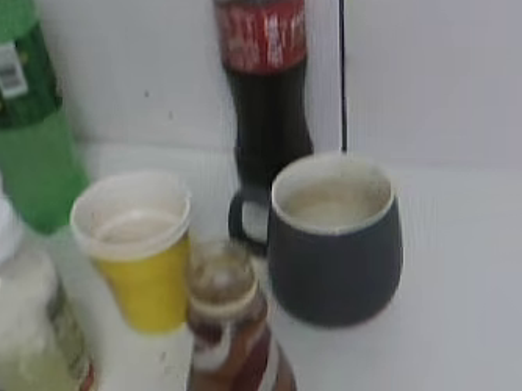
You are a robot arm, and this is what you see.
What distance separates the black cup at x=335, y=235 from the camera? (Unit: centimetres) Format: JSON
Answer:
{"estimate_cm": 43.9}
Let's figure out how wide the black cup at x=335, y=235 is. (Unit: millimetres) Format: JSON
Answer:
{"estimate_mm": 81}
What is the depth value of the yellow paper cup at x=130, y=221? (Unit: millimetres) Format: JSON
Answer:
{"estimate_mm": 483}
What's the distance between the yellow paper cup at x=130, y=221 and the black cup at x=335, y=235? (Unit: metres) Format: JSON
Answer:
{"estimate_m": 0.137}
